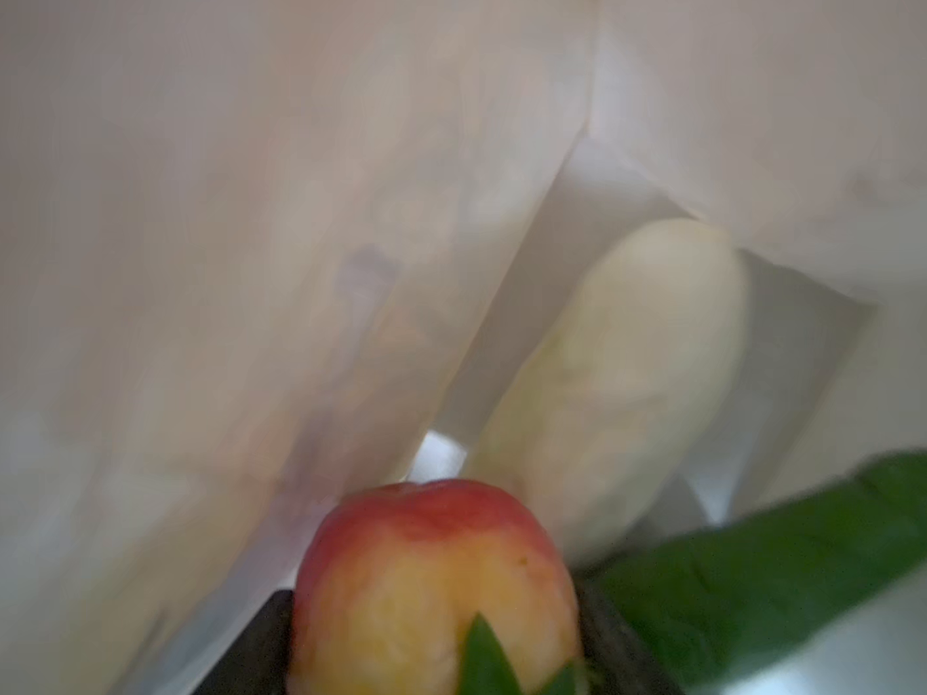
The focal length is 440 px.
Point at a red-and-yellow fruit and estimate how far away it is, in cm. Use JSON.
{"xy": [421, 555], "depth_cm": 7.4}
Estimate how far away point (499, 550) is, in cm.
7.8
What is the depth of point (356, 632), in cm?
7.0
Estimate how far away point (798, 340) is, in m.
0.14
